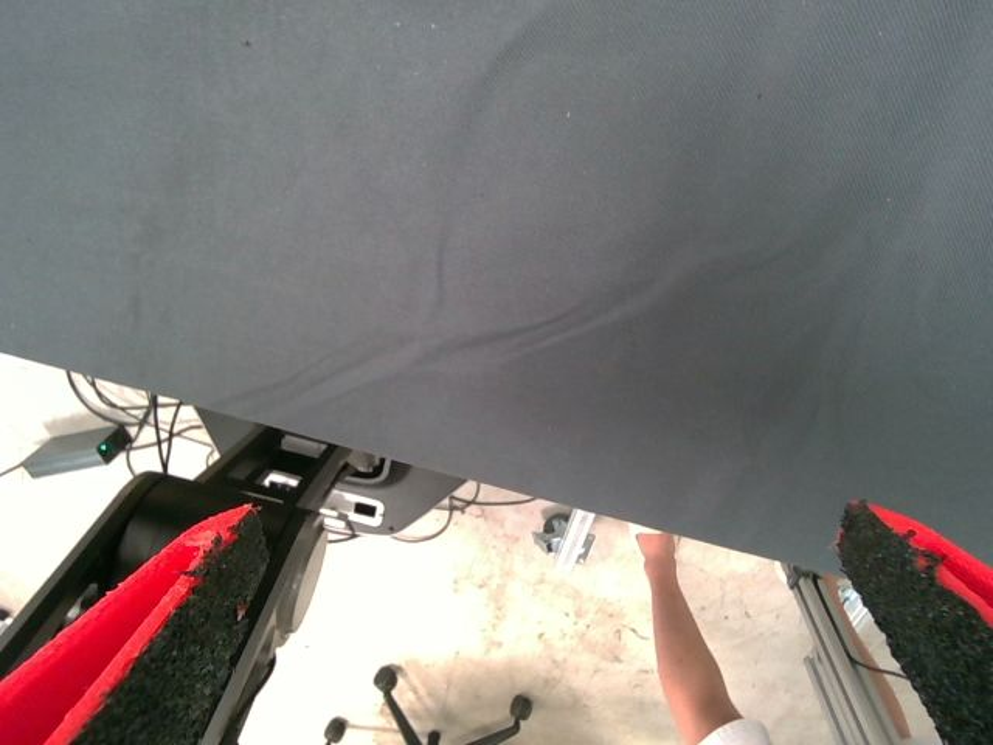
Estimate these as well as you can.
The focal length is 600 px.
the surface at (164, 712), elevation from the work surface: 176 mm
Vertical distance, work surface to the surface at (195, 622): 167 mm
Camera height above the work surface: 214 mm
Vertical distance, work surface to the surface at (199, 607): 165 mm
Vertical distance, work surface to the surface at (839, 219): 0 mm
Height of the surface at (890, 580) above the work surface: 152 mm
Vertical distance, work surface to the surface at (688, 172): 0 mm
